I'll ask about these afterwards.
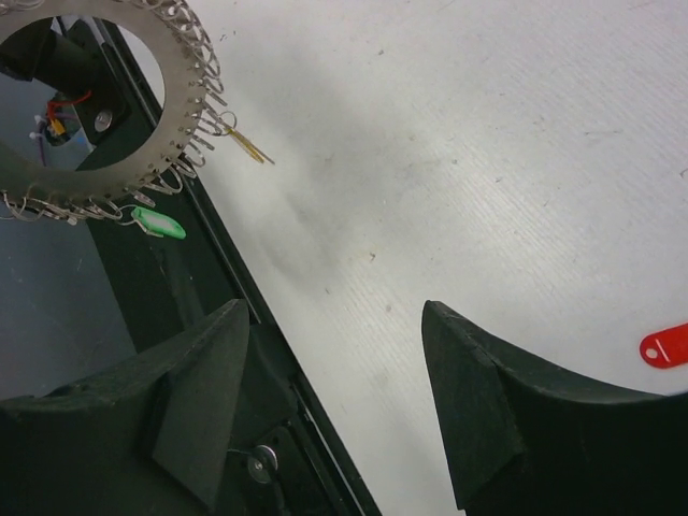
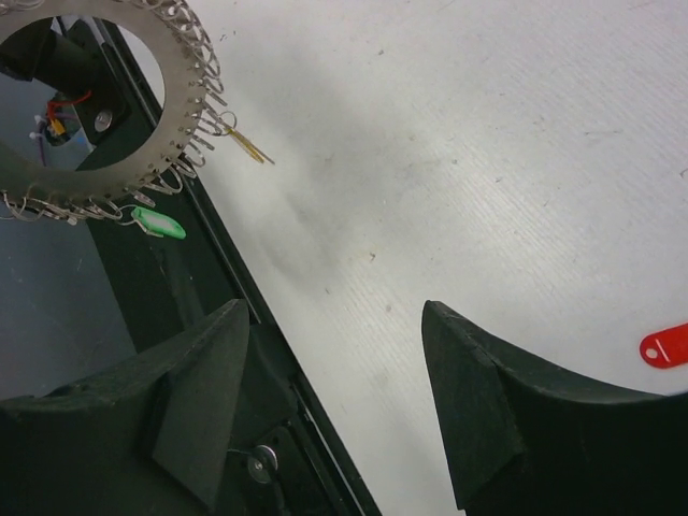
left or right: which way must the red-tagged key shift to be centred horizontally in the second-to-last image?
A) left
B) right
A

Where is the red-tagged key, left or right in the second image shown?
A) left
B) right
B

